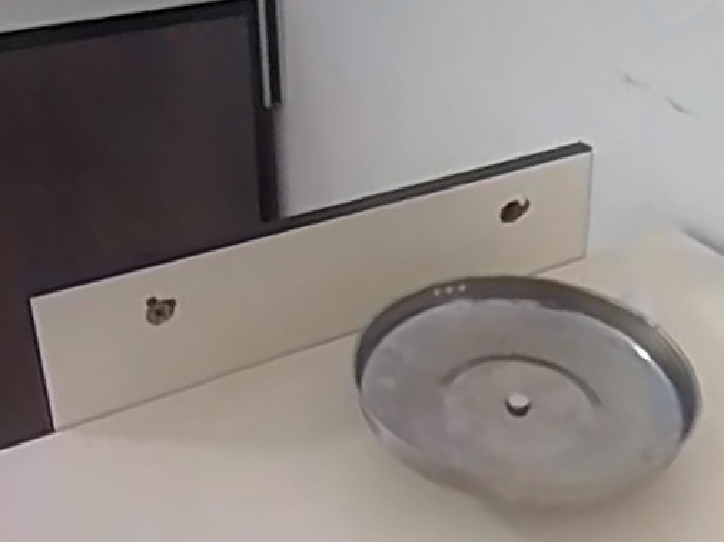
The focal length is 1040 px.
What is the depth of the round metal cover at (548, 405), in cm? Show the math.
Edges: (356, 385), (699, 385)
Actual size ≈ 20.0 cm
Size in pixels = 699 - 356 = 343 px
Distance from the camera = focal length × actual size / size in pixels = 1040 × 20.0 / 343 = 60.6 cm
